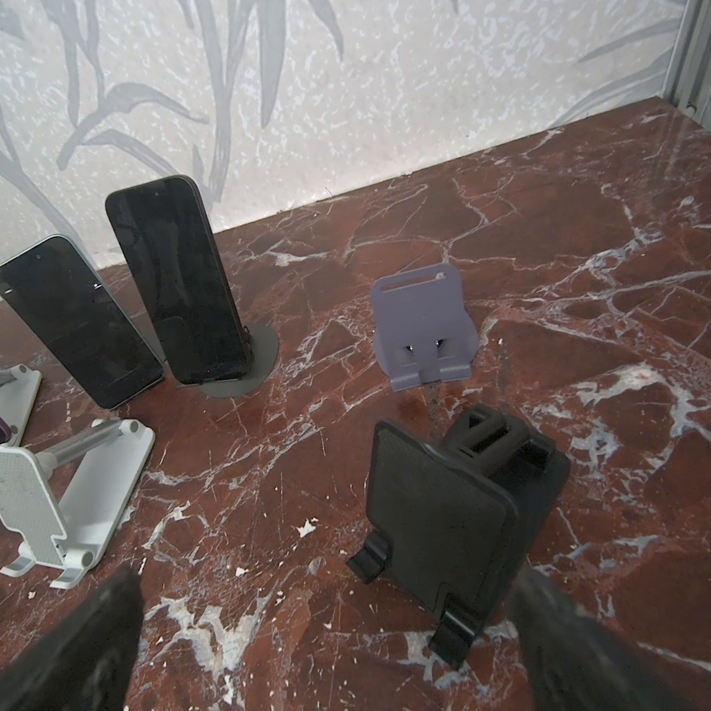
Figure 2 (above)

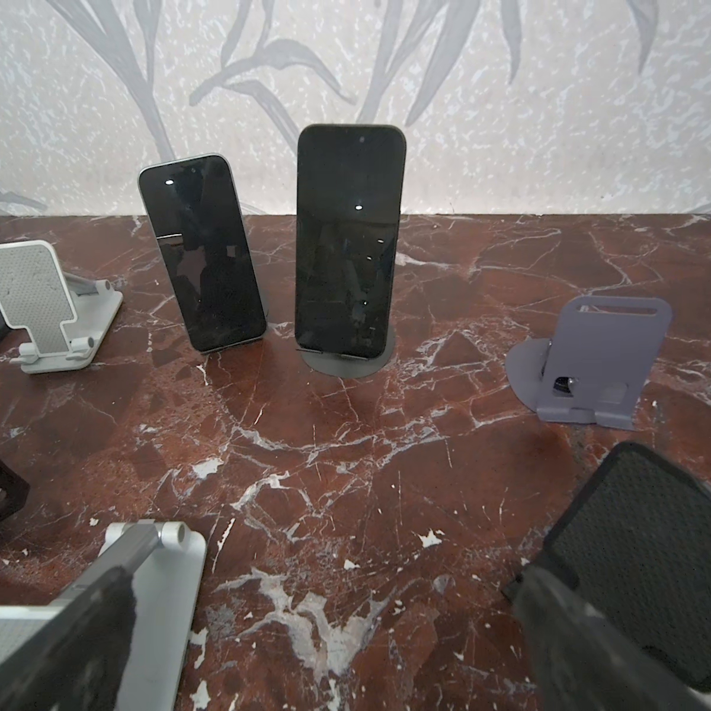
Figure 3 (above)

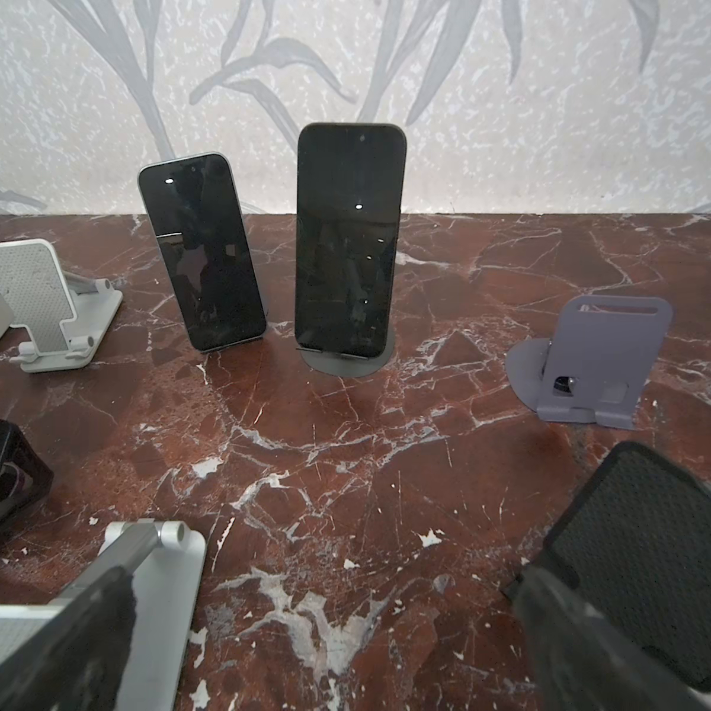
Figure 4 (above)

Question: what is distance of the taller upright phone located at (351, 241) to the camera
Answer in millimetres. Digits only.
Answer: 275

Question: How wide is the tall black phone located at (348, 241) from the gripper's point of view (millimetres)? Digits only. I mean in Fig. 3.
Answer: 71

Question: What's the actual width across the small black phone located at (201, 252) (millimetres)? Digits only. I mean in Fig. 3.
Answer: 69

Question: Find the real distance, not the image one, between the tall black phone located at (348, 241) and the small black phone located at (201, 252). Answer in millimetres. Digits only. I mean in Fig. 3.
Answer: 129

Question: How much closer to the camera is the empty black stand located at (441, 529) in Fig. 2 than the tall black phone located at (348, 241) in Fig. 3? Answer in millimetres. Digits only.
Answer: 96

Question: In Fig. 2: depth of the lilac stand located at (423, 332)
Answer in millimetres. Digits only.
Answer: 279

